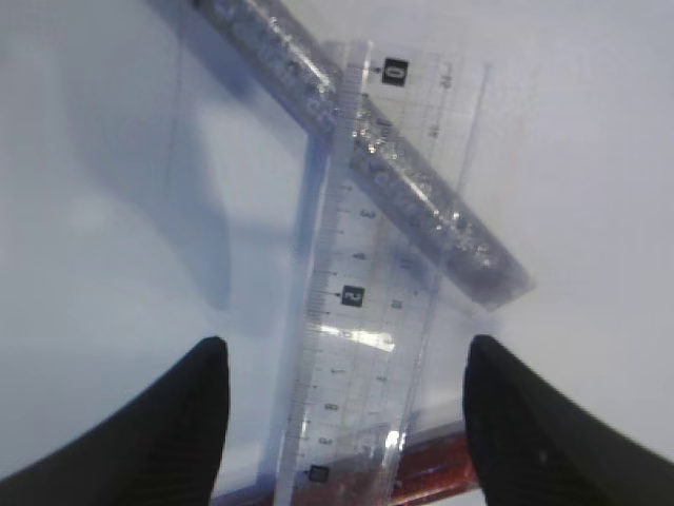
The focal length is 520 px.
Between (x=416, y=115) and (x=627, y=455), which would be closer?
(x=627, y=455)

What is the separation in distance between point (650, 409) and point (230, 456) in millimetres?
118

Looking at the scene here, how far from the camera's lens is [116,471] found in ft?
0.225

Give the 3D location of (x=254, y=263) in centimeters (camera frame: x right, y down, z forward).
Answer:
(-2.2, 0.7, 13.2)

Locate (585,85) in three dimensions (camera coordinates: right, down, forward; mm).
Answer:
(56, -34, 119)

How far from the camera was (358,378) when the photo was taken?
0.136 meters

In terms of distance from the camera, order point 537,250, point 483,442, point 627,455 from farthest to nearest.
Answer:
point 537,250 > point 483,442 > point 627,455

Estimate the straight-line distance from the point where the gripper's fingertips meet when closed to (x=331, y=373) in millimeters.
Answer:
16

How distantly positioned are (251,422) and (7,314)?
7.1 cm

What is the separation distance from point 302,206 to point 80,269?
0.196 ft

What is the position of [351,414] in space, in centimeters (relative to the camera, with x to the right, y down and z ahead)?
(0.3, 4.8, 13.8)

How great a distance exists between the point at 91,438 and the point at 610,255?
0.394 ft

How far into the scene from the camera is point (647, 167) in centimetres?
12.4

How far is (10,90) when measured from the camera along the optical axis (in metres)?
0.121

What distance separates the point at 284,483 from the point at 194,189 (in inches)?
3.27

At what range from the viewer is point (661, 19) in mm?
114

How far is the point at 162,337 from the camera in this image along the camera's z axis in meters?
0.139

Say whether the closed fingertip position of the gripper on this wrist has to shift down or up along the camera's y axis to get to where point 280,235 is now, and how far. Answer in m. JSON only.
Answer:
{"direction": "up", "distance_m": 0.032}

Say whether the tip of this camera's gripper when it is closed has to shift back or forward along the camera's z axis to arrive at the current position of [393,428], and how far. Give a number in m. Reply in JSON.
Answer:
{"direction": "forward", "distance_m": 0.021}

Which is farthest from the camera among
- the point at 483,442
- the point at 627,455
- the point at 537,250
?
the point at 537,250

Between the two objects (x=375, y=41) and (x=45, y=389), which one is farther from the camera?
(x=45, y=389)

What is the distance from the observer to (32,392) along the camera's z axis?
14.4 cm

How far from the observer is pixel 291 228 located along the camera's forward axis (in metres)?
0.129

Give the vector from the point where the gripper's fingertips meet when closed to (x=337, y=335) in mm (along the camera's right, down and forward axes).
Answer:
(-3, -6, 11)

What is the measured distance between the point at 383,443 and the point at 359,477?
0.011 metres

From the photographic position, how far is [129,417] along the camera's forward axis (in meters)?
0.083

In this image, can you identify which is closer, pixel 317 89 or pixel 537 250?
pixel 317 89
